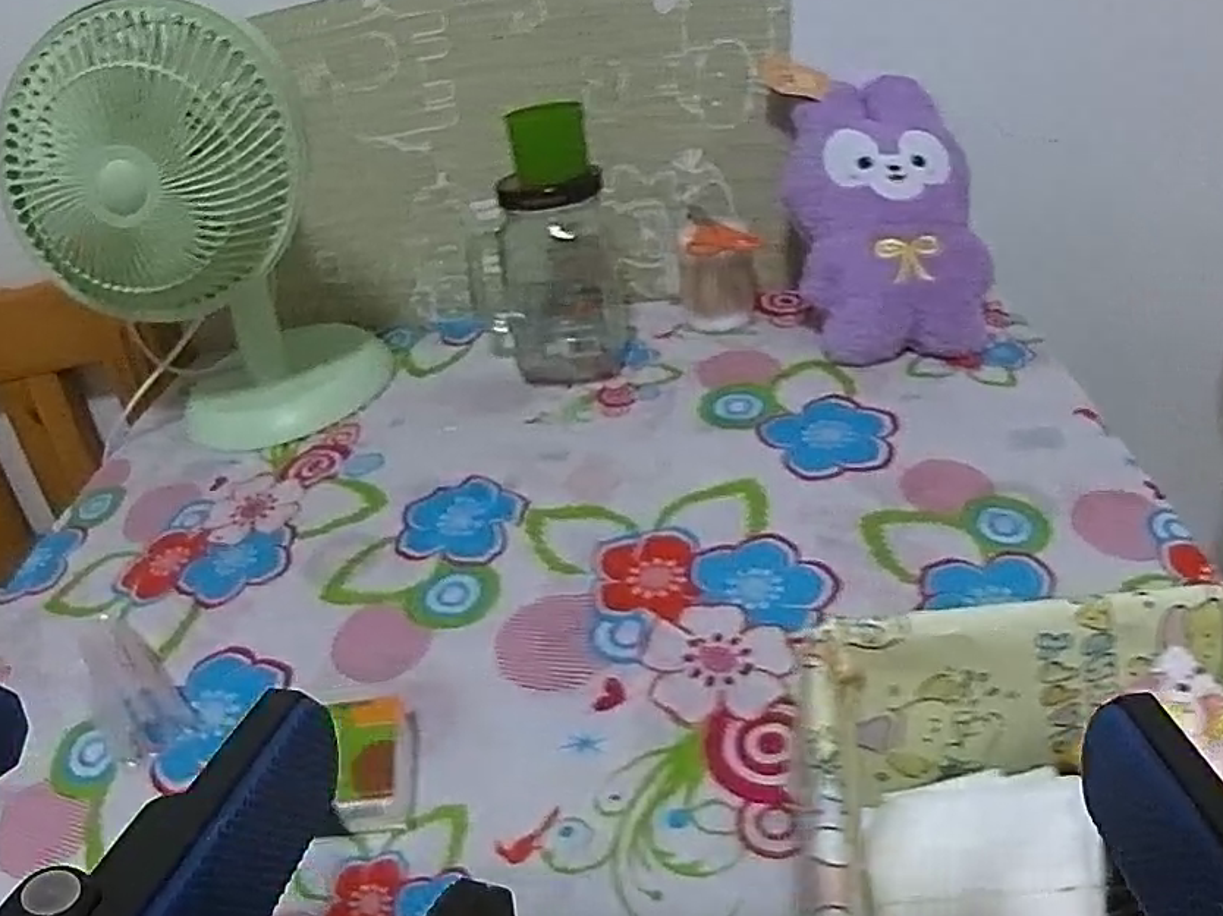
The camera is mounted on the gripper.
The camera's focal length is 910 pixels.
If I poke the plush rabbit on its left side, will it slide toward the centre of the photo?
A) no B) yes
A) no
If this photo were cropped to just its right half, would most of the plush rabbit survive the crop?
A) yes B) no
A) yes
